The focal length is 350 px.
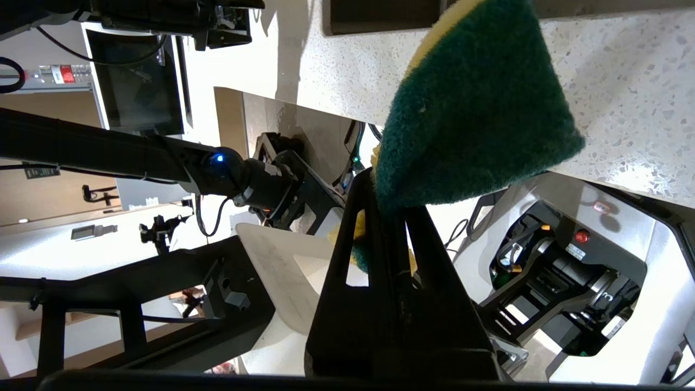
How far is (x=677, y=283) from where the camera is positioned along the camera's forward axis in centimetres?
68.7

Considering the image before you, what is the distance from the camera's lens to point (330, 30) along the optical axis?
1.493 feet

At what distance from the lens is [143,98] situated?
128.3cm

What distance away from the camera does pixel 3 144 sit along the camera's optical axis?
393mm

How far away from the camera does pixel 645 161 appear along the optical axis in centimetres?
20.1

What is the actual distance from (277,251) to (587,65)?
27.7 cm

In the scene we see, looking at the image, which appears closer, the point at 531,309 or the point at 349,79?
the point at 349,79

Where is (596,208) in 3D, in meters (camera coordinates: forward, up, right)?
(0.772, -0.029, 0.550)

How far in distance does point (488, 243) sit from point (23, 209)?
11.435ft

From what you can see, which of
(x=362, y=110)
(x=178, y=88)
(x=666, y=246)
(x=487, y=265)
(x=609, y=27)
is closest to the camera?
(x=609, y=27)

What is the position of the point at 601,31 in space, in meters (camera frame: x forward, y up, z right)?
(0.206, 0.097, 0.149)

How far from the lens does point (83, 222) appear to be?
301.9 centimetres

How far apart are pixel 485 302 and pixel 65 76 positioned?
62.70 inches

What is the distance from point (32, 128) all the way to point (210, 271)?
310mm

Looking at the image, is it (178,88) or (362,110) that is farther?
(178,88)

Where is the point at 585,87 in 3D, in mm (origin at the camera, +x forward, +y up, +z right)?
(219, 68, 149)

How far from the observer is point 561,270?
0.893 metres

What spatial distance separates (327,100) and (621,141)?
0.361 metres

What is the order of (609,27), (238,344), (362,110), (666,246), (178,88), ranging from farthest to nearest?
(178,88) > (666,246) > (362,110) > (238,344) > (609,27)

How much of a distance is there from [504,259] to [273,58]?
33.05 inches

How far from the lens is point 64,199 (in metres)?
2.894

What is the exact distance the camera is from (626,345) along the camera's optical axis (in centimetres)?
79.5

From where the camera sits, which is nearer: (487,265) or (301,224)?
(301,224)
